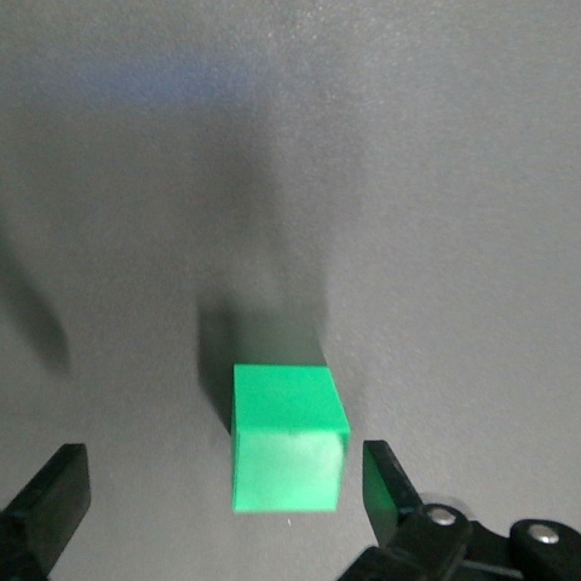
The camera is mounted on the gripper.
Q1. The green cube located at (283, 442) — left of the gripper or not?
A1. no

